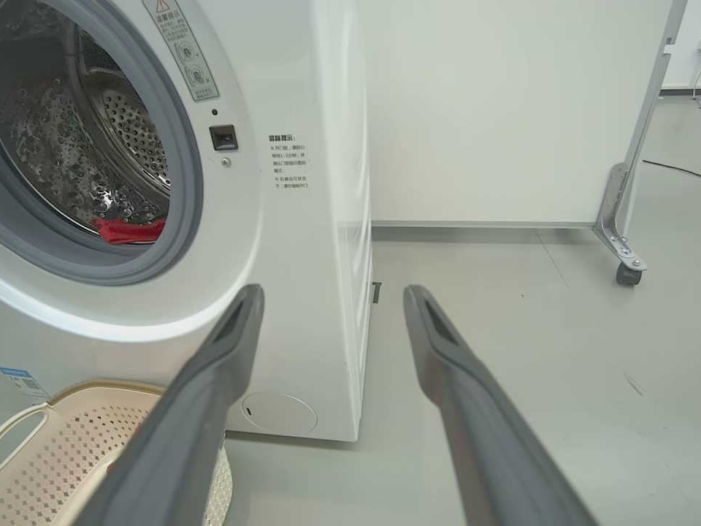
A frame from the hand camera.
the surface at <248, 206> distance to camera = 29 centimetres.
distance camera to the surface at <76, 125> = 53 centimetres.
spatial distance the surface at <76, 125> to the surface at <301, 498> = 63 centimetres.
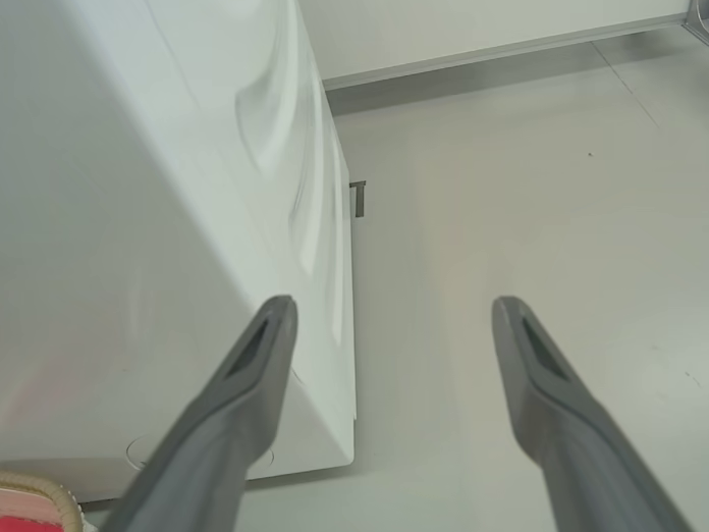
the surface at <9, 153> distance to camera = 18 centimetres.
distance camera to the surface at <251, 147> = 29 centimetres.
spatial distance the surface at <251, 147> to the surface at <265, 215> = 4 centimetres.
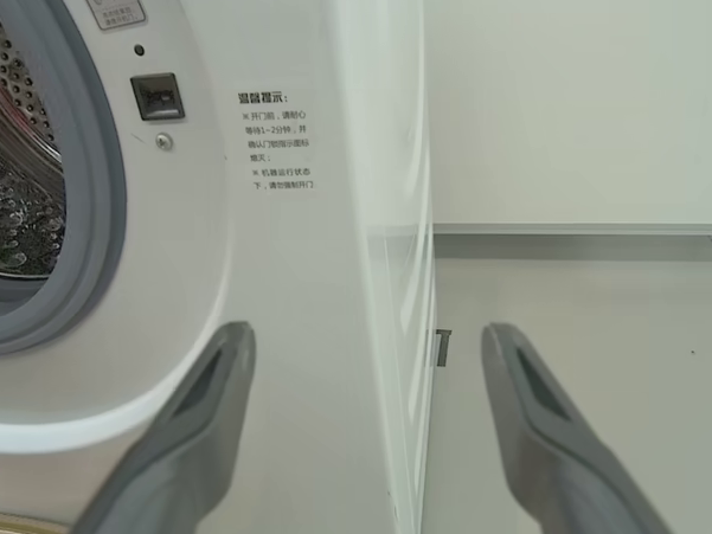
the surface at <366, 311> distance to camera = 26 centimetres.
distance camera to the surface at <346, 195> = 24 centimetres.
spatial distance the surface at <206, 499> to the surface at <380, 415> = 22 centimetres.
